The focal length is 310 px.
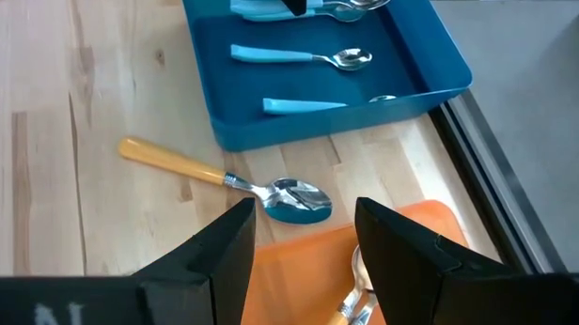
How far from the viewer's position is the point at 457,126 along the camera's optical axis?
0.335 metres

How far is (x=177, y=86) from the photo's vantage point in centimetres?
29.8

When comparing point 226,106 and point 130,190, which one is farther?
point 226,106

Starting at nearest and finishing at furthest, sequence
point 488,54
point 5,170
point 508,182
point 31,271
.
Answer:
1. point 31,271
2. point 5,170
3. point 508,182
4. point 488,54

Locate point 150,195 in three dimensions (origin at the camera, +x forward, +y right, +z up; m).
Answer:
(0.255, -0.117, -0.028)

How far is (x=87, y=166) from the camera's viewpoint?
253 millimetres

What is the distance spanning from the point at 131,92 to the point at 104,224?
124 mm

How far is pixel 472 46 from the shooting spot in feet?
5.584

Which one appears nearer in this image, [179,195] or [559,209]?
[179,195]

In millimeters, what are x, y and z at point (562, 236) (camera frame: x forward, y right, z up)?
(1370, 1211, -328)

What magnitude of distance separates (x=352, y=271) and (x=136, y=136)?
0.738 ft

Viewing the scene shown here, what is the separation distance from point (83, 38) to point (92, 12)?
0.111 feet

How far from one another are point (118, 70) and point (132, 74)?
0.013m

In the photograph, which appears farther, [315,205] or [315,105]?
[315,105]

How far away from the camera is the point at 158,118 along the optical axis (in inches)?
11.09

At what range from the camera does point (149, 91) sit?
29.0 cm

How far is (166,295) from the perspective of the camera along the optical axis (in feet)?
0.125

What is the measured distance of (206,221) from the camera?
0.258 meters

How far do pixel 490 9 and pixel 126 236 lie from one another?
2328 millimetres

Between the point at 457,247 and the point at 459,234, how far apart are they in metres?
0.266

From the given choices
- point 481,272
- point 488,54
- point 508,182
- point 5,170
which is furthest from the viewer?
point 488,54

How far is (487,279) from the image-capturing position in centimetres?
5.3

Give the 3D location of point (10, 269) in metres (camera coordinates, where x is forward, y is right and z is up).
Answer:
(0.215, -0.200, -0.077)
